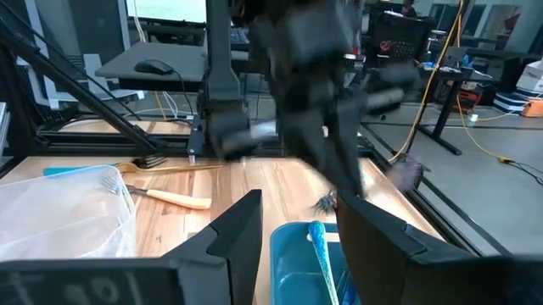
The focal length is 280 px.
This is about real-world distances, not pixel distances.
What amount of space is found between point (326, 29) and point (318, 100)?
53 mm

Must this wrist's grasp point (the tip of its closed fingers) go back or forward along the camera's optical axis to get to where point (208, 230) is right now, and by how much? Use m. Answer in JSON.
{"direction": "back", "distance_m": 0.038}

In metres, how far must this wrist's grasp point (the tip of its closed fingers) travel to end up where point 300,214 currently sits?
0.364

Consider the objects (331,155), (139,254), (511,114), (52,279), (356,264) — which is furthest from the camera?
(511,114)

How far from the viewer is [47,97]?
1538 mm

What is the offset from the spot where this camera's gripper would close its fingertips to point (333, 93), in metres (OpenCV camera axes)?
(0.035, -0.066, 0.116)

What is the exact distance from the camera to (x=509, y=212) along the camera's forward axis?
200.5 centimetres

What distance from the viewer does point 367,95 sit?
0.806 feet

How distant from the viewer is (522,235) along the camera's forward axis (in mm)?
1800

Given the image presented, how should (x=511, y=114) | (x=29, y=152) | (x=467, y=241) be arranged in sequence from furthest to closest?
(x=511, y=114) > (x=29, y=152) > (x=467, y=241)

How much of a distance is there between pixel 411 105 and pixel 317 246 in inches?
150.92

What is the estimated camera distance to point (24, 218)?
38.3cm

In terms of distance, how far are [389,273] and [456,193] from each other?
8.269 feet

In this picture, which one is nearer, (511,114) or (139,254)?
(139,254)

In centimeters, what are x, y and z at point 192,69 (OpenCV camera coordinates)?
(-29.0, -28.1, 94.4)

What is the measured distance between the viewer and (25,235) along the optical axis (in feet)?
1.179

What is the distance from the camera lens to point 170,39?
283.9cm

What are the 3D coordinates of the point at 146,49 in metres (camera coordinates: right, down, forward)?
(-0.536, -0.421, 1.126)

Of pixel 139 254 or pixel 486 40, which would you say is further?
pixel 486 40

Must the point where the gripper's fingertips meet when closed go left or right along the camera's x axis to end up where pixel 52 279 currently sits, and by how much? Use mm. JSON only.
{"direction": "left", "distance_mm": 40}

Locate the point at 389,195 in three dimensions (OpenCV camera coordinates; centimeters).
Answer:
(22.0, 8.5, 53.9)

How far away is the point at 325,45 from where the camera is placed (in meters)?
0.197

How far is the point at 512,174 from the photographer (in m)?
2.536

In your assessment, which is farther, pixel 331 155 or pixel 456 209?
pixel 456 209

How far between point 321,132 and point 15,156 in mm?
591

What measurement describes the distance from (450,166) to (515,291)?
2.953 metres

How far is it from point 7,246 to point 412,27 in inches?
92.89
